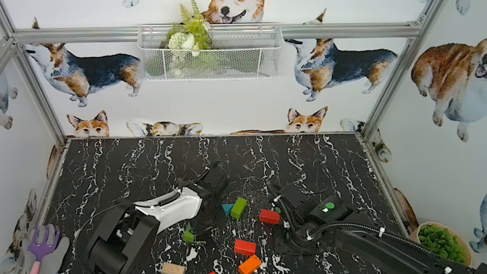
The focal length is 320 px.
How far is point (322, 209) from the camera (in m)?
0.585
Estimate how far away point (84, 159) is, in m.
1.178
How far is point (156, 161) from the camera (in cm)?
116.9
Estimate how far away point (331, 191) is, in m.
1.084
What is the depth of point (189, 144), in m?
1.223
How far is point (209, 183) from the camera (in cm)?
81.0
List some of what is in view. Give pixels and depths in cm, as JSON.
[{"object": "red block small", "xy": [268, 217], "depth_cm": 99.3}, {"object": "red block", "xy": [242, 247], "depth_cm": 92.3}, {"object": "orange block", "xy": [250, 266], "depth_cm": 88.8}, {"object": "natural wood block", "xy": [175, 271], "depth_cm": 87.7}]
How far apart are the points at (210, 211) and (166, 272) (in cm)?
24.0
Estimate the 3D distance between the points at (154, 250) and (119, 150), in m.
0.440
